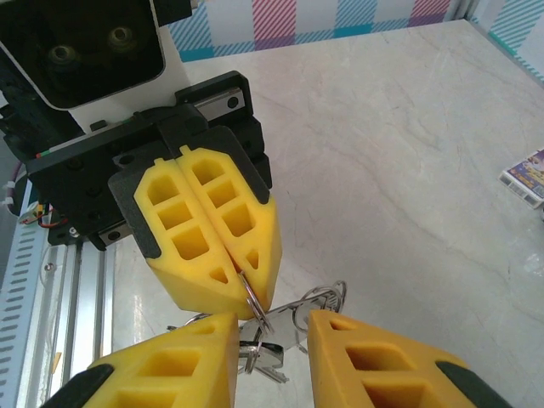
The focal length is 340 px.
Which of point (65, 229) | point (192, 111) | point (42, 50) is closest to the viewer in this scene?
point (42, 50)

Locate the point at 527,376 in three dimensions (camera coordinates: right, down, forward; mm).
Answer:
(251, 165, 321)

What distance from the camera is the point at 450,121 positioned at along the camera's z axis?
52.1cm

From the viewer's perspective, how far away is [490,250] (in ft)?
1.299

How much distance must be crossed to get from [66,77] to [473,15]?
874mm

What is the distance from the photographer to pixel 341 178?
0.462m

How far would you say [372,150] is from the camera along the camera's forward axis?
0.491 metres

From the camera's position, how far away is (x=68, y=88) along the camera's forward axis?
0.115 metres

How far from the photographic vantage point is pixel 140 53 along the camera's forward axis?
11.7 centimetres

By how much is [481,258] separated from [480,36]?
0.505 meters

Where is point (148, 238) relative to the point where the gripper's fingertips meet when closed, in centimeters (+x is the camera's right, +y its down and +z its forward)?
(-4.3, -2.4, 2.2)

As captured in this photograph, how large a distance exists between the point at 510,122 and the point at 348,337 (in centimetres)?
59.1

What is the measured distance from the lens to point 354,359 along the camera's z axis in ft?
0.237

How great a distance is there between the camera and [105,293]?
1.240ft

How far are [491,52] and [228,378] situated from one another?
0.770 metres

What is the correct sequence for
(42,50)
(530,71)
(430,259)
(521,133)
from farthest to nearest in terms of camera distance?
(530,71), (521,133), (430,259), (42,50)

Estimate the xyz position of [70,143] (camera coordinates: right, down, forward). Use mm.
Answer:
(-82, -26, 137)

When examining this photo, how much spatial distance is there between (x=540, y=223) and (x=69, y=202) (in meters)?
0.506

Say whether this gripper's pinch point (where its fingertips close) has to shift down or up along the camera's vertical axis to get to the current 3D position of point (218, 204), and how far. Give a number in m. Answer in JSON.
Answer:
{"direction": "up", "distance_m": 0.035}

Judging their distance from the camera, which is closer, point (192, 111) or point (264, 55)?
point (192, 111)

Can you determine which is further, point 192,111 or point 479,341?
point 479,341

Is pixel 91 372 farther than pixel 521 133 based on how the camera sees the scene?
No

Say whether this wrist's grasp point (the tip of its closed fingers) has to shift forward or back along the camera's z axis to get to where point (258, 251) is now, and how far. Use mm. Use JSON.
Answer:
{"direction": "forward", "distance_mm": 22}

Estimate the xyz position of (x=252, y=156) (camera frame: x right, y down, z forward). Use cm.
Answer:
(-0.9, -2.7, 18.5)

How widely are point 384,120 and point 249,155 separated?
0.407m

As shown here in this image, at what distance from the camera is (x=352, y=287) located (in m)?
0.375

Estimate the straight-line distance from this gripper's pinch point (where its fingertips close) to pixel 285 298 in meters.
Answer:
0.287
